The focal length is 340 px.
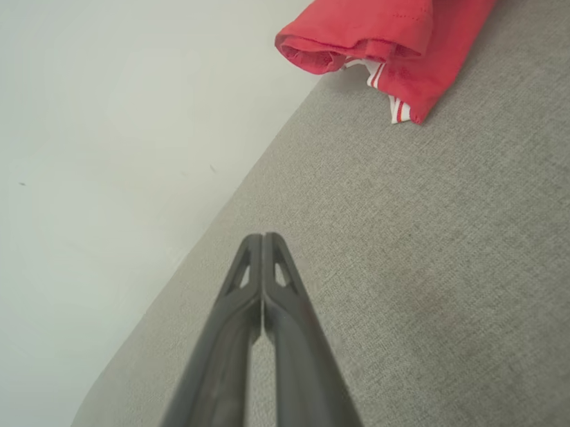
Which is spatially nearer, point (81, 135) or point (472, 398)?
point (472, 398)

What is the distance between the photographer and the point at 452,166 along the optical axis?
189 mm

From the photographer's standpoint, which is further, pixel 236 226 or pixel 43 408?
pixel 43 408

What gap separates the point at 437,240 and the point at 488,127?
68 mm

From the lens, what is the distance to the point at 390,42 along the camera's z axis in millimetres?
222

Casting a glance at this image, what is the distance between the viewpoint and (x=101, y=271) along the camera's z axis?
24.66 inches

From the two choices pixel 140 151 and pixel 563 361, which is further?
pixel 140 151

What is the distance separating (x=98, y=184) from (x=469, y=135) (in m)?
0.549

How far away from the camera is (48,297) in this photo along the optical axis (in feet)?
2.063

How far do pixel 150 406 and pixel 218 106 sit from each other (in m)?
0.423

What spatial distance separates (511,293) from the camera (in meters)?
0.136

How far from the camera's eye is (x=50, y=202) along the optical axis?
1.818 ft

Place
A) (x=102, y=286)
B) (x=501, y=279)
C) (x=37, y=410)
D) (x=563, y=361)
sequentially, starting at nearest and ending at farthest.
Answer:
(x=563, y=361)
(x=501, y=279)
(x=102, y=286)
(x=37, y=410)

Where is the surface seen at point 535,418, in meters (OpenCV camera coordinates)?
(0.087, 0.071, 0.112)

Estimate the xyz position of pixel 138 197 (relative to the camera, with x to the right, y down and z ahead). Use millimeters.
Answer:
(-251, -28, 579)

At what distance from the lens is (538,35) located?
18.9cm

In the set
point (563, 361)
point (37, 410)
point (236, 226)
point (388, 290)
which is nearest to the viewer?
point (563, 361)

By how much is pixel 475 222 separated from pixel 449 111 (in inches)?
3.27

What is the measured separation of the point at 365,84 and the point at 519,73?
0.499ft

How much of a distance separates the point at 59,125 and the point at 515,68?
1.859ft

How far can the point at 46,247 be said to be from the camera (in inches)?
23.06

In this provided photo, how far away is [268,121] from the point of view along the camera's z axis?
1.853ft

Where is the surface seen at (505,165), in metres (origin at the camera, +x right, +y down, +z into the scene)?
(0.106, -0.023, 0.166)
